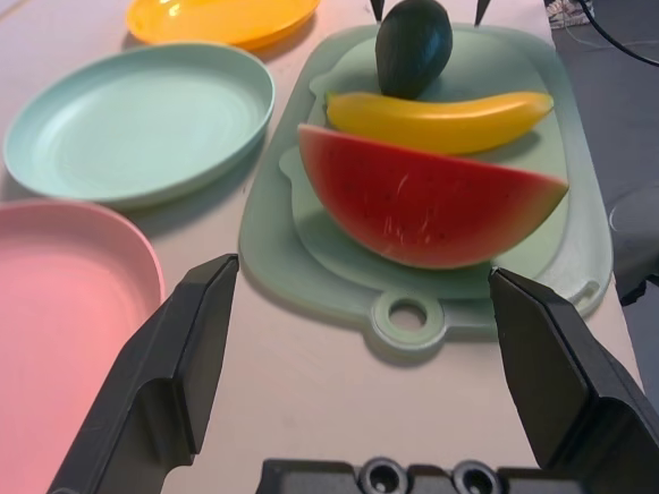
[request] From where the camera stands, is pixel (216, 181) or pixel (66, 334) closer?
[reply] pixel (66, 334)
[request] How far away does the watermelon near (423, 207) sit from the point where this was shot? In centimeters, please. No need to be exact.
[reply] 21
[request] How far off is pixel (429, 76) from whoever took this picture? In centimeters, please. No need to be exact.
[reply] 33
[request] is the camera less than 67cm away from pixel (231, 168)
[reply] Yes
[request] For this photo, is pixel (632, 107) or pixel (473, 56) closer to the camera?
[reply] pixel (473, 56)
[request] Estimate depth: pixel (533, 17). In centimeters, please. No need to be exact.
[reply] 41
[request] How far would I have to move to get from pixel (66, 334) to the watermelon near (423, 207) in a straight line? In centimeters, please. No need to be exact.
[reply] 19
